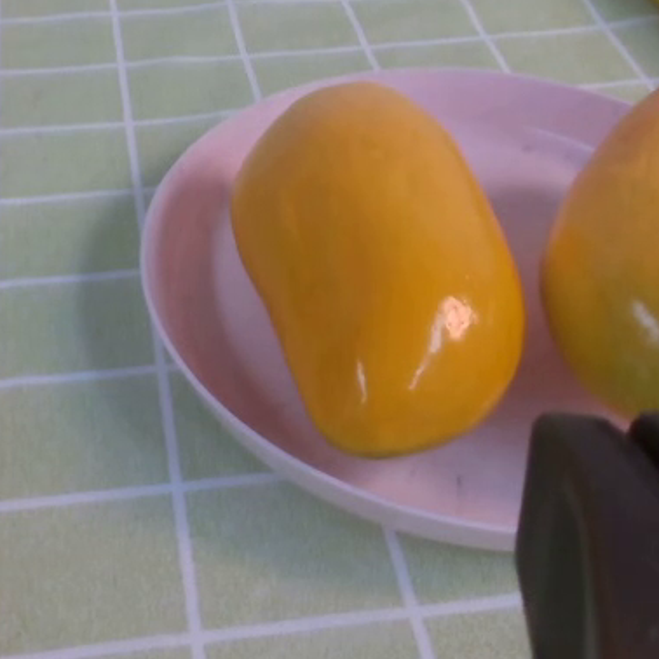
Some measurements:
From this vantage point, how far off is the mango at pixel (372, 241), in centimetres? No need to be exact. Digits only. 24
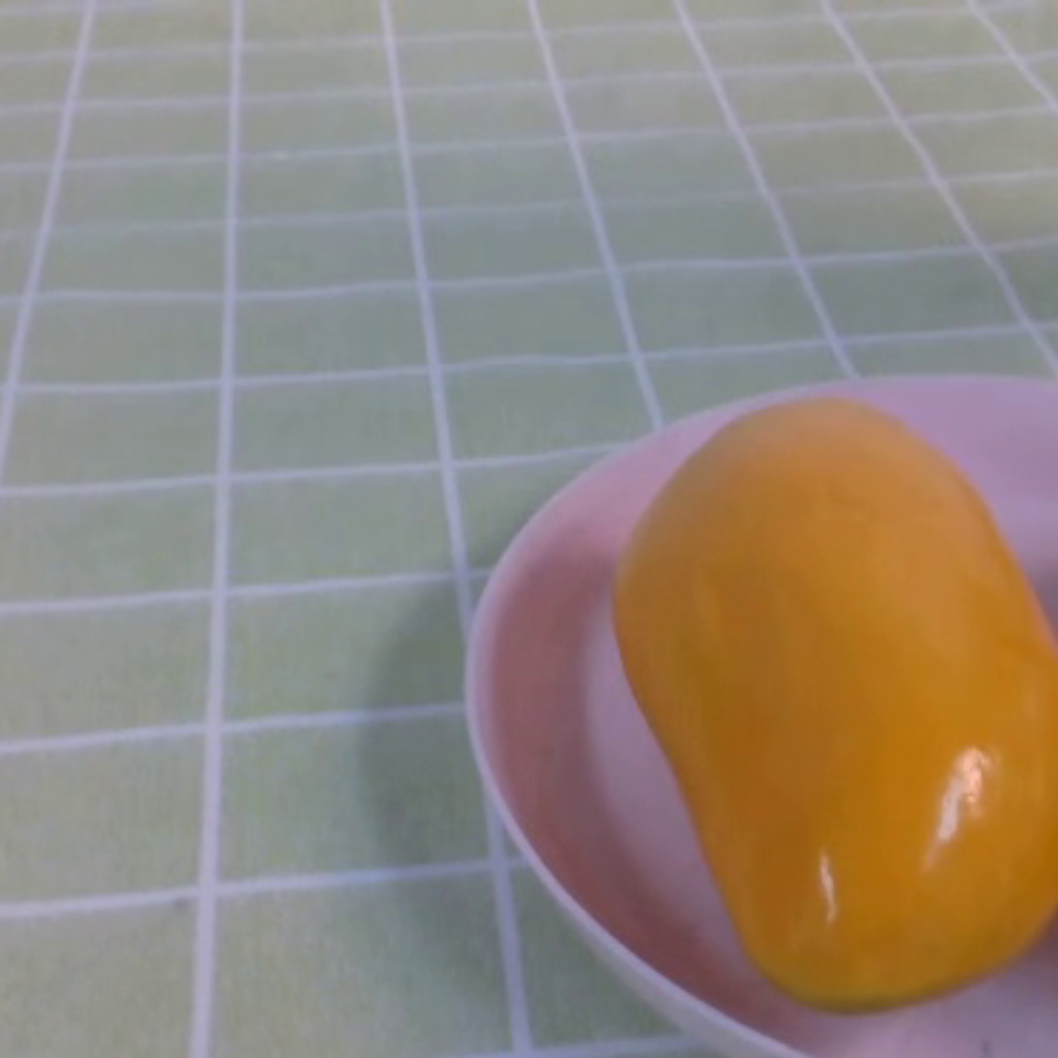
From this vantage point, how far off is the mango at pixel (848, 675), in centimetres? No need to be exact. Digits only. 24
